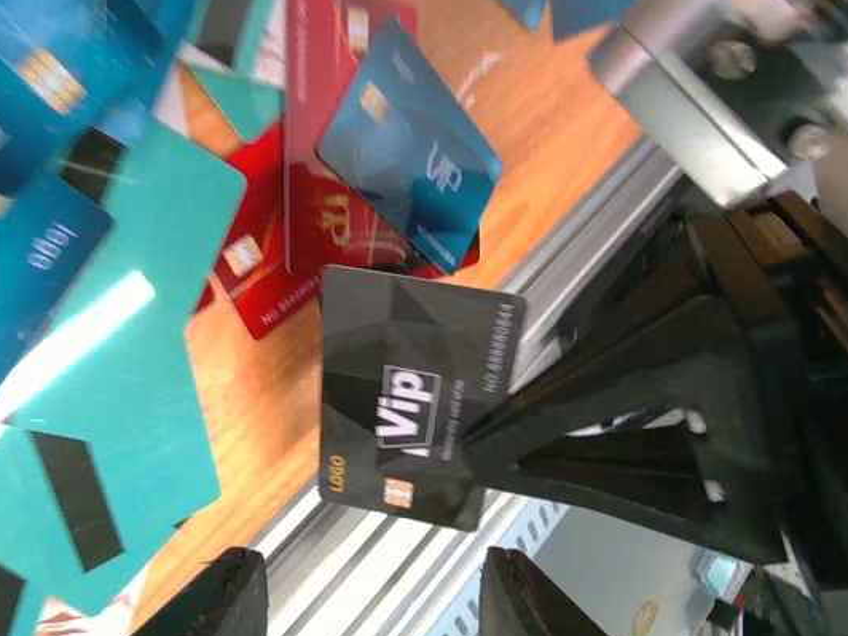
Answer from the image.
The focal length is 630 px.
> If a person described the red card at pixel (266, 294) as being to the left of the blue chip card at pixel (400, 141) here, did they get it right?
yes
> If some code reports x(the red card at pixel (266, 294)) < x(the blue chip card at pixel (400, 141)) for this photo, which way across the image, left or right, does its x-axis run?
right
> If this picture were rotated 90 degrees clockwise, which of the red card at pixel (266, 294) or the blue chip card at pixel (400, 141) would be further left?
the red card
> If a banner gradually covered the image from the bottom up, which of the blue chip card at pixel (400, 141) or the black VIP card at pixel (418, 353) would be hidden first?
the black VIP card
